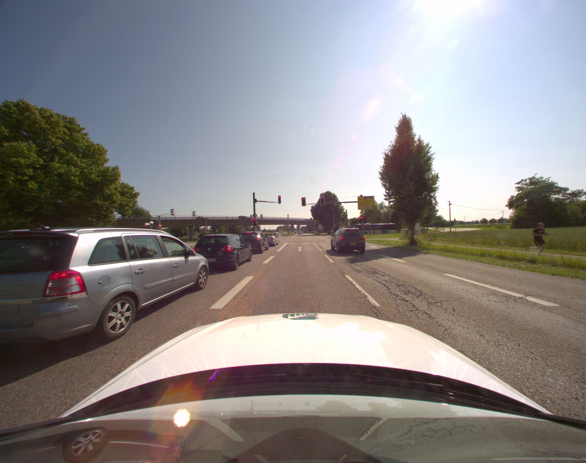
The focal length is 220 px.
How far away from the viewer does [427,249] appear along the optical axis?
632 inches

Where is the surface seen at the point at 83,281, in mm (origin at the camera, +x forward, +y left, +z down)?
(2795, 2725, 642)

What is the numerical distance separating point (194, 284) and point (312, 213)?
73588 mm

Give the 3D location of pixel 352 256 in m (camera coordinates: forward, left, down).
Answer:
(12.55, -3.18, 1.49)

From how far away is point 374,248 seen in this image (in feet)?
59.8

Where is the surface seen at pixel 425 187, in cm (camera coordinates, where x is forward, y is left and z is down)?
(1921, -1122, -364)

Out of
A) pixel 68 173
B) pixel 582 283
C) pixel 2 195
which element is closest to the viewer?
pixel 582 283

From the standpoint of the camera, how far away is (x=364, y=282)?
6.24m

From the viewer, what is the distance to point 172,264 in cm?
450

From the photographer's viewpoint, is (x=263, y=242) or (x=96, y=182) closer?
(x=263, y=242)

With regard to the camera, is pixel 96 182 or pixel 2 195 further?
pixel 96 182

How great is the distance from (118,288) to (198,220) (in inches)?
2850

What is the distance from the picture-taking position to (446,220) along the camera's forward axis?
3680 centimetres

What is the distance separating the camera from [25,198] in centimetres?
1931

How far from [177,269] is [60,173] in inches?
945

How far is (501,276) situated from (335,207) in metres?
66.7

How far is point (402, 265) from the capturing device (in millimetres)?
9087

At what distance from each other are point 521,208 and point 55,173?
67558mm

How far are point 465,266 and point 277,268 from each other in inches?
290

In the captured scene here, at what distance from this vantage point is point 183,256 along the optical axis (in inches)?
203

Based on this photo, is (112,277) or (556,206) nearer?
(112,277)

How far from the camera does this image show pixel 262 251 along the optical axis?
1544 cm

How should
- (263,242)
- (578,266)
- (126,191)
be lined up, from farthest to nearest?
(126,191) → (263,242) → (578,266)
